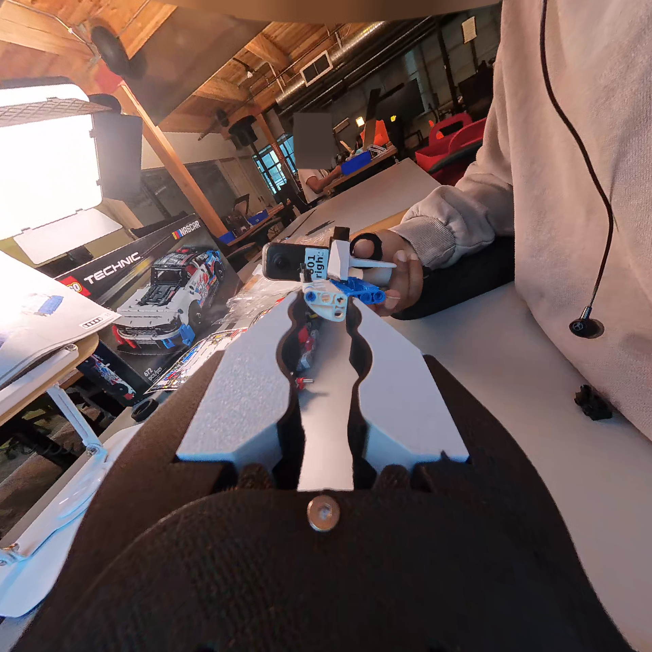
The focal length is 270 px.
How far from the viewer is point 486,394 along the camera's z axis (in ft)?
0.70

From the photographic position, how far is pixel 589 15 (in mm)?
139

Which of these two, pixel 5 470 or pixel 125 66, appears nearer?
pixel 5 470

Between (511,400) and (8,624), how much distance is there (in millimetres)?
489

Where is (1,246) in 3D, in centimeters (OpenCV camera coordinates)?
(-61.5, -15.1, 51.9)

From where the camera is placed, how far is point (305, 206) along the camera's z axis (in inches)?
119.30

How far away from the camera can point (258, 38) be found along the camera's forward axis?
4529 mm

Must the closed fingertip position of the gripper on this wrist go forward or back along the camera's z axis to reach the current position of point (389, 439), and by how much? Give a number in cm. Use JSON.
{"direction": "back", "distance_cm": 8.6}

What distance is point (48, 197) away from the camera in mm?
524

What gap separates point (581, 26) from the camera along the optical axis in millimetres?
144

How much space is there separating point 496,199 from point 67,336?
576 mm

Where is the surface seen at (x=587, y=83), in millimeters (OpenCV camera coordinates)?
(139, -129, 145)

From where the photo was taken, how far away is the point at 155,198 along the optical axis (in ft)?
6.78

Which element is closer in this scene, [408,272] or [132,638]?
[132,638]

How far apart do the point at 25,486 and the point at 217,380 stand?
3512 millimetres

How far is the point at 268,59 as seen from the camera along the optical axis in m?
4.92

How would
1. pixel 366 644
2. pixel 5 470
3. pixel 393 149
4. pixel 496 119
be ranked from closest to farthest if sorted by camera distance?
pixel 366 644
pixel 496 119
pixel 393 149
pixel 5 470

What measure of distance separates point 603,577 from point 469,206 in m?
0.31

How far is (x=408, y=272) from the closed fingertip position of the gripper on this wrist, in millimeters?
160

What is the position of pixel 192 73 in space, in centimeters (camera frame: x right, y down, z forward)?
(-165.4, -313.0, 338.7)

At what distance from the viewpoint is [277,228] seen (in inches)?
172.89

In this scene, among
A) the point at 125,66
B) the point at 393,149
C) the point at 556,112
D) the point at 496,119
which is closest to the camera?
the point at 556,112

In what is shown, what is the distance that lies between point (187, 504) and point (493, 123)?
1.299 ft

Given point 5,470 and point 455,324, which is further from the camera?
point 5,470

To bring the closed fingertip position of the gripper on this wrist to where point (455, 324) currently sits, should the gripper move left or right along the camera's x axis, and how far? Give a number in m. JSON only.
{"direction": "right", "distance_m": 0.140}

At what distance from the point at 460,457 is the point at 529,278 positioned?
9.27 inches

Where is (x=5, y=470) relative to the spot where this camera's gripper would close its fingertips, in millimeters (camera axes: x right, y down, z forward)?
(-3160, 1434, 2542)
